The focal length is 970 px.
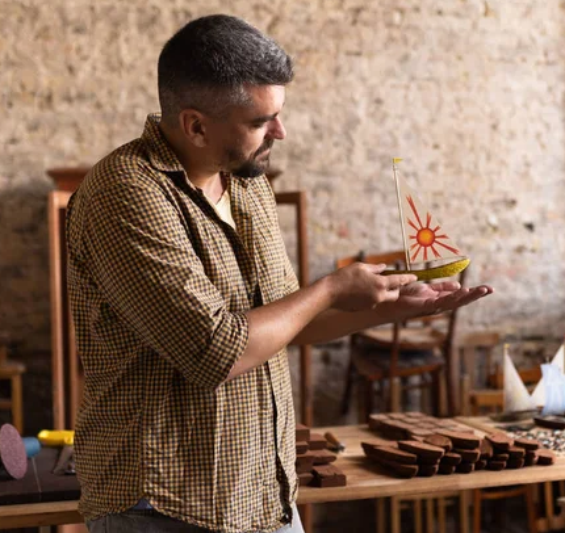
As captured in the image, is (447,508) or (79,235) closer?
(79,235)

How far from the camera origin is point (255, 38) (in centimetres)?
188

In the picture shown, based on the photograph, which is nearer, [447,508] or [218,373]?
[218,373]

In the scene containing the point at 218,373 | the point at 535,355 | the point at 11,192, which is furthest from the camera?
the point at 535,355

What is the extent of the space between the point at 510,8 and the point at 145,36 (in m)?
2.07

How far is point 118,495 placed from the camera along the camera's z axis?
5.91 ft

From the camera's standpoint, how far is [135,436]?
1.79m

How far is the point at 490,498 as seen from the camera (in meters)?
5.10

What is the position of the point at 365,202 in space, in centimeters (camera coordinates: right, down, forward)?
(45, -34, 518)

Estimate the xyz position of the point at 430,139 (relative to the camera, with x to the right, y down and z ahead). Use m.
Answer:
(0.81, -0.69, 5.31)

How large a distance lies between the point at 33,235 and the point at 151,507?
3.11m

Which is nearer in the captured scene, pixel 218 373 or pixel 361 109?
pixel 218 373

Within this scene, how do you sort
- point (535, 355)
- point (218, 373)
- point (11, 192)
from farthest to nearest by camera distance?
1. point (535, 355)
2. point (11, 192)
3. point (218, 373)

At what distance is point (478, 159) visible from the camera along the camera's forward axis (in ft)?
17.7

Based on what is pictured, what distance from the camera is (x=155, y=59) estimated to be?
191 inches

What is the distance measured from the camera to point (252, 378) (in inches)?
74.9

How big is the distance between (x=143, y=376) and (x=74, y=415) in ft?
8.53

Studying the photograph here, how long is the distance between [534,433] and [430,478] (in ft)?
2.06

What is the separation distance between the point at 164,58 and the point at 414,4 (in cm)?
363

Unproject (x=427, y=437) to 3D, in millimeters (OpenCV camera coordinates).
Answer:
(430, 508, 2879)

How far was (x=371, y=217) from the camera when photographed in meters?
5.19

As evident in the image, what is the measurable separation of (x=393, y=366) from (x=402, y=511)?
0.99 metres

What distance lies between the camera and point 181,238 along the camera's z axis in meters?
1.80
